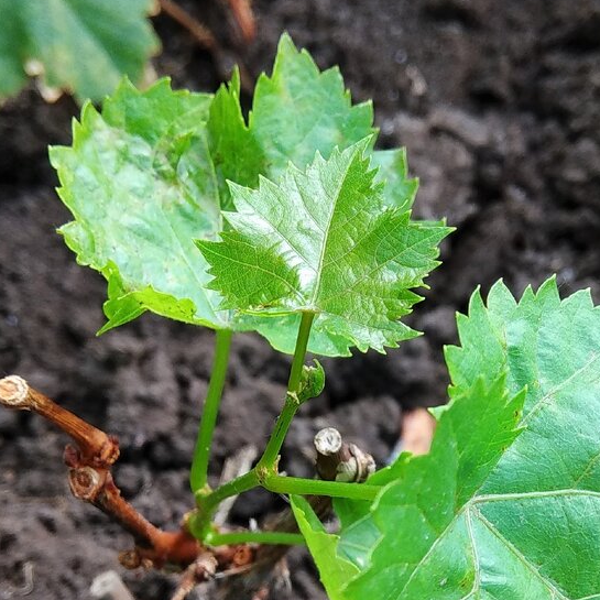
What distance is the green stem at (275, 438) from the camera at? -> ~20.6 cm
